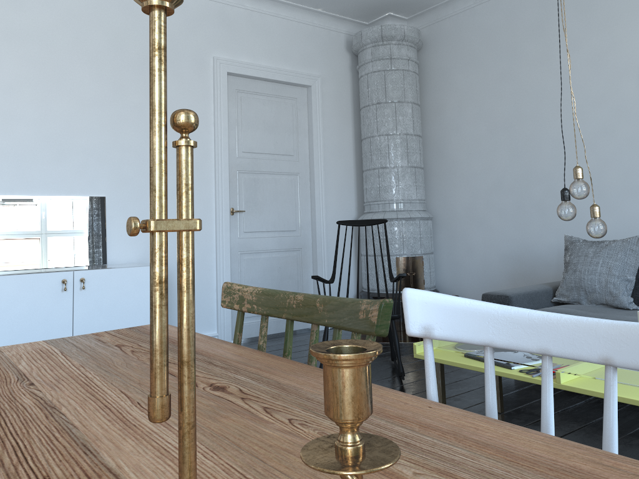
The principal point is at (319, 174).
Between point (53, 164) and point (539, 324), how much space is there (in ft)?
12.9

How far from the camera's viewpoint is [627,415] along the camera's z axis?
8.61 feet

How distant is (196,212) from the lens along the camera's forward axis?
179 inches

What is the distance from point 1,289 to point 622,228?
417 cm

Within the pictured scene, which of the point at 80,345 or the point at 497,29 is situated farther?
the point at 497,29

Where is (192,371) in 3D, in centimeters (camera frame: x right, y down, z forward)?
(-8, 13, 35)

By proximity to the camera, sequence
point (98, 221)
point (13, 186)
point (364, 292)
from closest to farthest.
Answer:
1. point (13, 186)
2. point (98, 221)
3. point (364, 292)

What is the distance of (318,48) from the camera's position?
5.53 meters

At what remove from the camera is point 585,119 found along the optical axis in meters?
4.30

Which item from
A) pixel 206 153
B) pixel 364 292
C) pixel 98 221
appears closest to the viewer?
pixel 98 221

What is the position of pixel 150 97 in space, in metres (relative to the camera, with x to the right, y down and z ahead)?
(-0.11, -0.05, 0.36)

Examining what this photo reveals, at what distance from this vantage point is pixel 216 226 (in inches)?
182

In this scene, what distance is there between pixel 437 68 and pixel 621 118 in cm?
189

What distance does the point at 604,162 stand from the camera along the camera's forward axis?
4171mm

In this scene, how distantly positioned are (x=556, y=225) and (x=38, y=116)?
4.04m

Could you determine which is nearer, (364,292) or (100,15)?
(100,15)

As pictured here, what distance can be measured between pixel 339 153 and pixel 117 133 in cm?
221

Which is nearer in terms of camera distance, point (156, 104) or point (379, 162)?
point (156, 104)

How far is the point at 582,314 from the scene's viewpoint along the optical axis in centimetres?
327

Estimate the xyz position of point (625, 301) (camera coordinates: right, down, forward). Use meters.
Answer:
(1.85, 0.77, 3.33)

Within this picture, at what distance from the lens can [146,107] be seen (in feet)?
14.4

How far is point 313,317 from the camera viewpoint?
95cm

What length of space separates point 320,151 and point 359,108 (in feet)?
2.44
